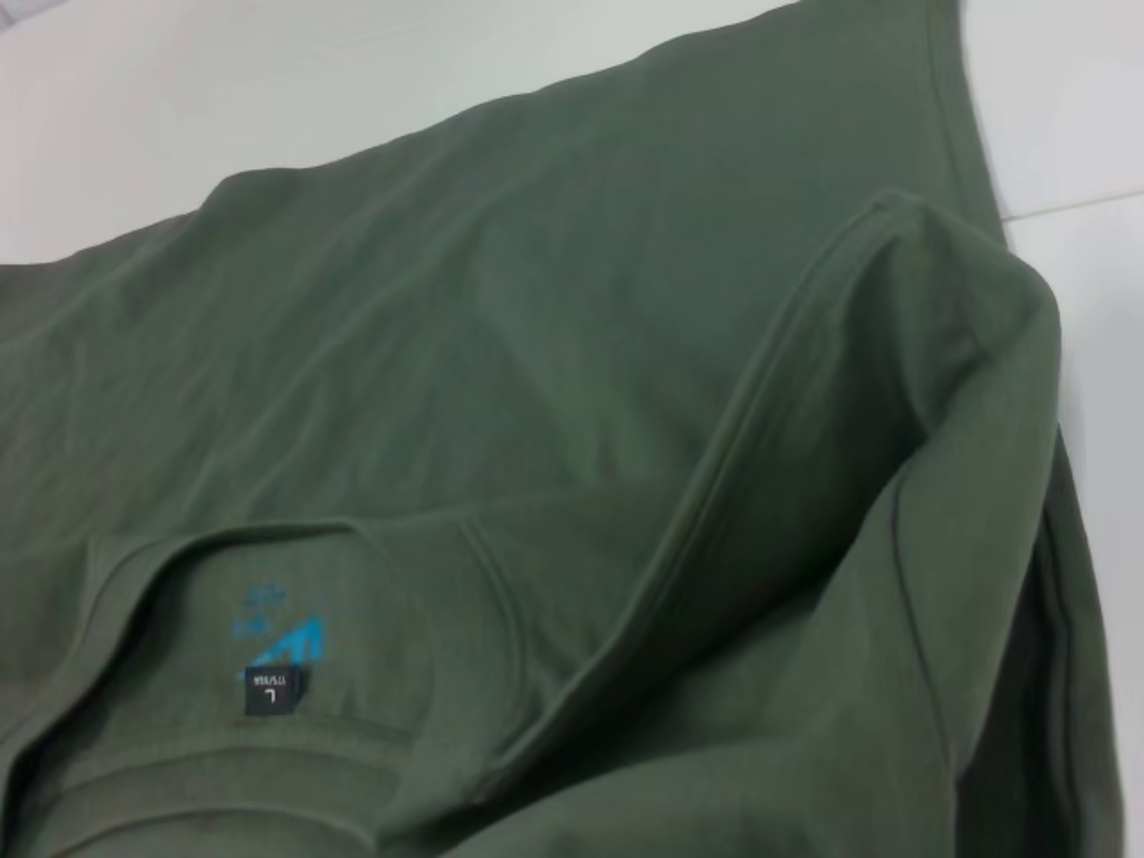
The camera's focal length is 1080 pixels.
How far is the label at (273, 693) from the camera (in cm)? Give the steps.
Real size ≈ 1.5 cm
Edge pixels: (273, 665), (273, 714)
Apparent size = 714 − 665 = 49 px
Depth = focal length × real size ÷ apparent size = 1080 × 1.5 ÷ 49 = 33.1 cm
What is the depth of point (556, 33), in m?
0.559
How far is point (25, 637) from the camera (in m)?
0.382
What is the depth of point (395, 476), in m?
0.363
